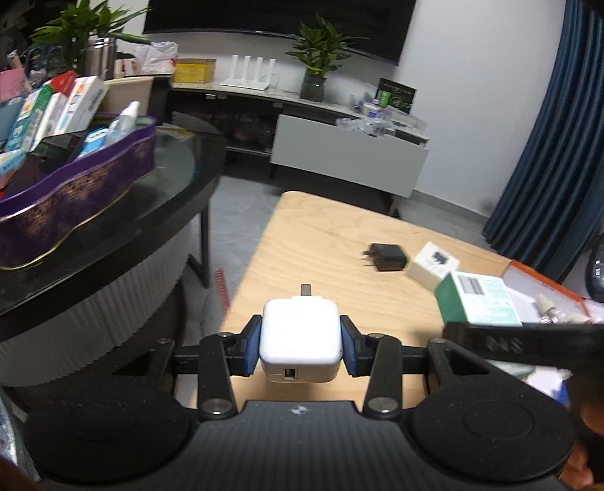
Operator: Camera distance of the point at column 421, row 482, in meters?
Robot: 0.037 m
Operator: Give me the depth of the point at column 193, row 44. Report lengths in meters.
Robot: 1.129 m
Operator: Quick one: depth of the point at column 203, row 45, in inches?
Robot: 44.7 in
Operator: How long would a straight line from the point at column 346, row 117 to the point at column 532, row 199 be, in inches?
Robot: 41.7 in
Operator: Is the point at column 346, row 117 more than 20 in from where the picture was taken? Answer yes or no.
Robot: yes
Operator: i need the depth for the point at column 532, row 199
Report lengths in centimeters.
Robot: 107.6 cm
